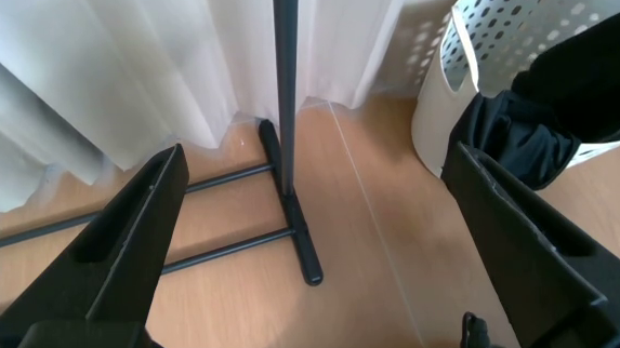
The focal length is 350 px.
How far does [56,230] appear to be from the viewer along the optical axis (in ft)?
2.52

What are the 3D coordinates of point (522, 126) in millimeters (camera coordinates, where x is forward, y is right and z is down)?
(540, 315, -70)

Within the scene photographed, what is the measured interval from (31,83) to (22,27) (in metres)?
0.08

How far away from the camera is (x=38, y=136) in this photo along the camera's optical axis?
1.956ft

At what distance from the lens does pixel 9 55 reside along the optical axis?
440 millimetres

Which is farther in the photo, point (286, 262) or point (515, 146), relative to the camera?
point (286, 262)

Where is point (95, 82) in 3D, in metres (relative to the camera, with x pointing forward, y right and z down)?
(0.571, -0.356, -0.152)

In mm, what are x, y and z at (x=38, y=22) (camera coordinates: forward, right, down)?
(445, -357, -200)

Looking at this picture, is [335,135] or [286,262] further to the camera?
[335,135]

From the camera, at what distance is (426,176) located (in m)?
0.87

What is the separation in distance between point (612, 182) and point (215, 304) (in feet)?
3.21

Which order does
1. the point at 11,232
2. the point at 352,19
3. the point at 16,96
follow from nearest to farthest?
the point at 16,96, the point at 352,19, the point at 11,232

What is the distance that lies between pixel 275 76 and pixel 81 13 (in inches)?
12.80

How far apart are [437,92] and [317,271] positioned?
42.5 cm

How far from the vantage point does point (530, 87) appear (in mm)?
634

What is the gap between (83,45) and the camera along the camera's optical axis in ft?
1.70

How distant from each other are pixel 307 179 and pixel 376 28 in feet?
1.20

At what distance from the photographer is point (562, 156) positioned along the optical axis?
544 millimetres

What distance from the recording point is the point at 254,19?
55.9 centimetres

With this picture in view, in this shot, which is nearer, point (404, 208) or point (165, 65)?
point (165, 65)

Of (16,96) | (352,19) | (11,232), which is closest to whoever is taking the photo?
(16,96)

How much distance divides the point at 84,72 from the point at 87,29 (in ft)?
0.24

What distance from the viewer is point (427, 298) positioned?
2.505 ft
